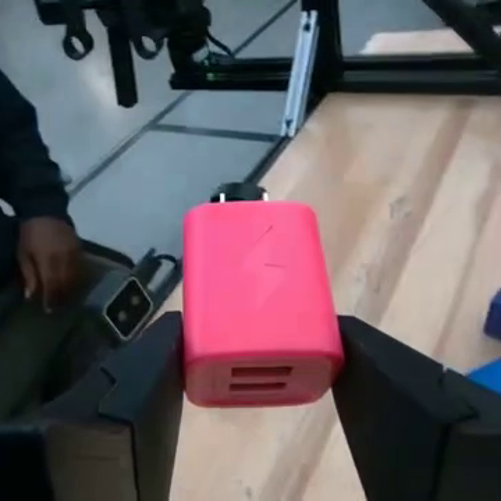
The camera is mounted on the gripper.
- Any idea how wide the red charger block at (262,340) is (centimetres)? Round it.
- 3 cm
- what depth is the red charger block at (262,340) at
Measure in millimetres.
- 82 mm
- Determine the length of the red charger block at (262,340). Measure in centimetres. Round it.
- 4 cm
